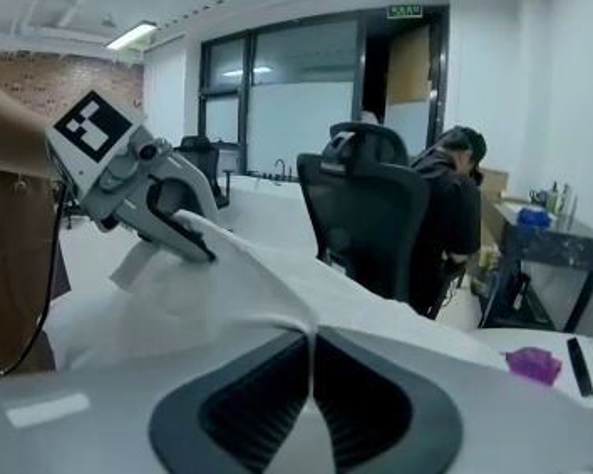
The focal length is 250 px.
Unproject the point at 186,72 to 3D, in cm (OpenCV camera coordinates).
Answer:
(-170.3, -241.4, 319.1)

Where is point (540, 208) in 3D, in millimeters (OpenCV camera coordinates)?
(1556, -137, 1205)

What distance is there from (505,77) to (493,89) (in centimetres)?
14.8

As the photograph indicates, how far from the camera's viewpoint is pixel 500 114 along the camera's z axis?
1.569m

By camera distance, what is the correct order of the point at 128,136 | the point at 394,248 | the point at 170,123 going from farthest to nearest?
the point at 170,123 → the point at 394,248 → the point at 128,136

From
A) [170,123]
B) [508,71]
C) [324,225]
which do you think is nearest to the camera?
[324,225]

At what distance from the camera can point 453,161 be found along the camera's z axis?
84.4 cm

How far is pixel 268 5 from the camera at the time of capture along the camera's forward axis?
7.277ft

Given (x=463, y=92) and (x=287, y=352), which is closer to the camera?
(x=287, y=352)

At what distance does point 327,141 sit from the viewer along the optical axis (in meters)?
2.770

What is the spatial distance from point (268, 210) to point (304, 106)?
4.540ft

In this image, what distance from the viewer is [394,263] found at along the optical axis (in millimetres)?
745

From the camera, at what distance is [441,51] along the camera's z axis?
6.200 feet

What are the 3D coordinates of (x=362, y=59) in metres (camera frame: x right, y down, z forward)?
(0.691, -1.890, 2.246)

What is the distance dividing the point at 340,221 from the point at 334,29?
274.5cm

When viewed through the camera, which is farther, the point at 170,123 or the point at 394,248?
the point at 170,123

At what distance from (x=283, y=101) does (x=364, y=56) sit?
3.741ft

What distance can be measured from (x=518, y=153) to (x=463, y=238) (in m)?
1.473

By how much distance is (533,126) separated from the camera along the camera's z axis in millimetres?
1294

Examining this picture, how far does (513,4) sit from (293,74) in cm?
247.8

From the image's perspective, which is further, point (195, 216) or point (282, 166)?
point (282, 166)

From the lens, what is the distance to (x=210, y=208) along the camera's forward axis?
0.859 ft

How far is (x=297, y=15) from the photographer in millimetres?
2351
